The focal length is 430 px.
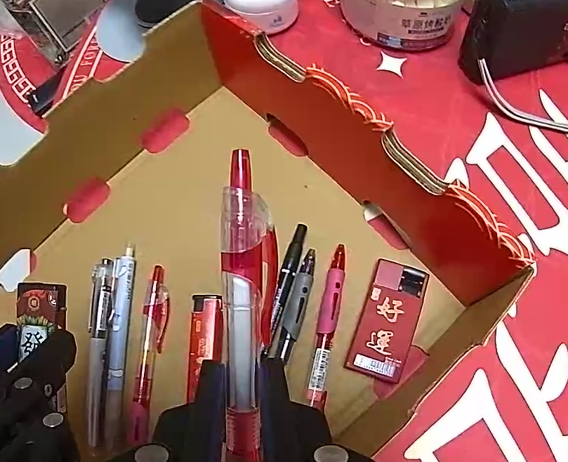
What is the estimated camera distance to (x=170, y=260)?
27.9 cm

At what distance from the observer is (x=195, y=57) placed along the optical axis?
0.919ft

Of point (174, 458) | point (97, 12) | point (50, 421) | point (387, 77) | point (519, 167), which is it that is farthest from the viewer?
point (97, 12)

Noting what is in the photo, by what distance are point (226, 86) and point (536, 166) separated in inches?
9.58

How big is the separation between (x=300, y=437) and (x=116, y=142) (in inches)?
10.18

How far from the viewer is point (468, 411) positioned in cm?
23.3

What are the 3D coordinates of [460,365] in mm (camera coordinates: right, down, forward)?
(111, 81, 244)

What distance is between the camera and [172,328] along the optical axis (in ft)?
0.859

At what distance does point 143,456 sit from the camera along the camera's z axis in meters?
0.071

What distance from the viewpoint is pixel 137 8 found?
361mm

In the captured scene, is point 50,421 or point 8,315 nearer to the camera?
point 50,421

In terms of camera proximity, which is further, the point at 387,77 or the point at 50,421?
the point at 387,77

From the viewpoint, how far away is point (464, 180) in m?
0.285

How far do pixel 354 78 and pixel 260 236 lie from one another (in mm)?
246

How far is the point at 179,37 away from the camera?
0.842 feet

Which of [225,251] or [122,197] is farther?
[122,197]

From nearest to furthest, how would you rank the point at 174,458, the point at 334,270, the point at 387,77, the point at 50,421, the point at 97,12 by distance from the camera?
the point at 174,458 < the point at 50,421 < the point at 334,270 < the point at 387,77 < the point at 97,12

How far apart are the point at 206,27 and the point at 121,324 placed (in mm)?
203

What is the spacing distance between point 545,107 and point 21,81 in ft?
1.941

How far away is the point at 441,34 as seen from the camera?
309 millimetres

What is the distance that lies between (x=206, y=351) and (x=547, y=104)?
1.071 feet

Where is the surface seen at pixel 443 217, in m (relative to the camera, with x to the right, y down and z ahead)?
(0.080, -0.008, 0.208)

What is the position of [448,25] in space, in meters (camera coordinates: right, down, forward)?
(0.135, -0.165, 0.303)
